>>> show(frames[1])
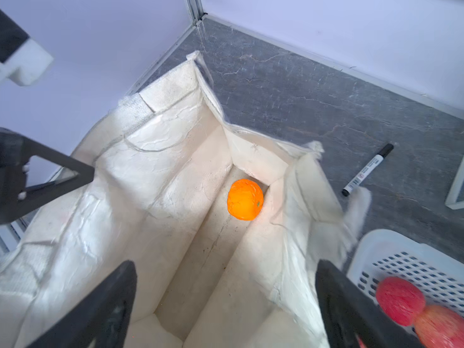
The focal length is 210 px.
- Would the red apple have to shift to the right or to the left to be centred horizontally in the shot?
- left
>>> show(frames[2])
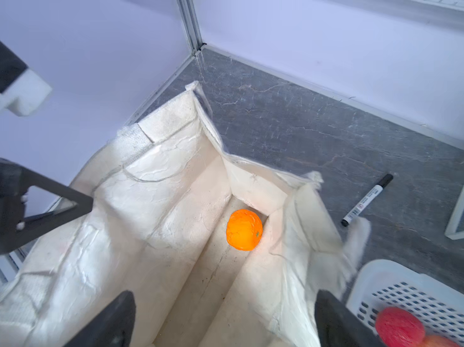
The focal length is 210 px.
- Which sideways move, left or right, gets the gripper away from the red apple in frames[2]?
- left
